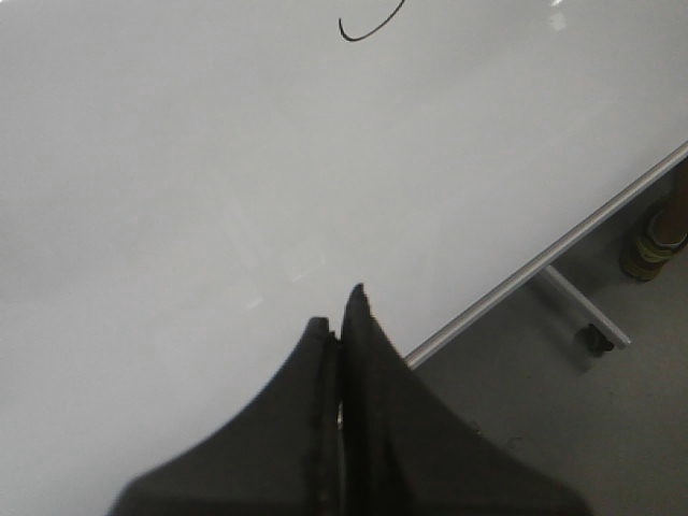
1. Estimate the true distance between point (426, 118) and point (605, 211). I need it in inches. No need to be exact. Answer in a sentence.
The real-world distance between point (426, 118) and point (605, 211) is approximately 10 inches.
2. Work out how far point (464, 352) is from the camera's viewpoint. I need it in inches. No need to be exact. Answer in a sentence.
The depth of point (464, 352) is 47 inches.
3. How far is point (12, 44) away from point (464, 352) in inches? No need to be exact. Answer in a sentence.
Between point (12, 44) and point (464, 352), the distance is 43 inches.
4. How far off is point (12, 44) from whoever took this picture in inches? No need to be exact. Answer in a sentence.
From where the picture was taken, point (12, 44) is about 9 inches away.
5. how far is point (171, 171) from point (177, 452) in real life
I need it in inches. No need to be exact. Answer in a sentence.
Point (171, 171) lies at a distance from point (177, 452) of about 8 inches.
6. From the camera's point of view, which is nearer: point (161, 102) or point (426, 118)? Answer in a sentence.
Checking point (161, 102) against point (426, 118), the one with less depth is point (161, 102).
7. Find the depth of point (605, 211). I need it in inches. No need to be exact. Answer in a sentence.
Point (605, 211) sits 21 inches from the camera.
